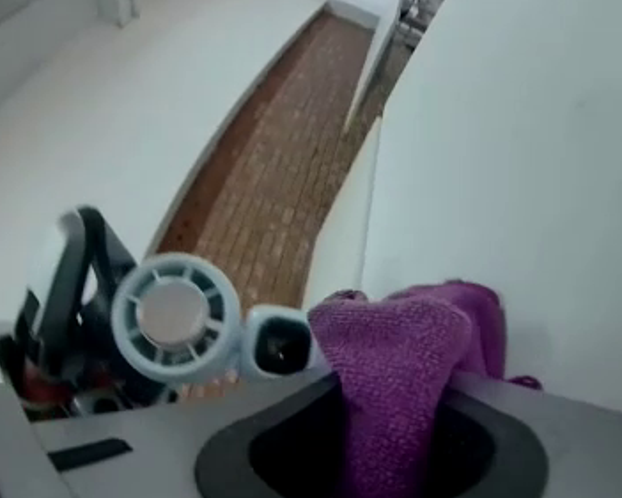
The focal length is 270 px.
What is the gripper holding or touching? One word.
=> Cloth
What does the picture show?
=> A purple cloth hangs at a dark opening next to a round, spoked grey part, with pale walls and a strip of brown brick floor beyond.
is point (156, 100) further away than 2 meters from cam
Return a boolean.
=> false
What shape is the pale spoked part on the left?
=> It is round, like a wheel.
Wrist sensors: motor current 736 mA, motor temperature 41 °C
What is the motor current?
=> 736 mA
When you look at this picture and think about how far things are from the camera, which would you say is nearer, point (316, 217) or the purple cloth at (401, 383)?
=> the purple cloth at (401, 383)
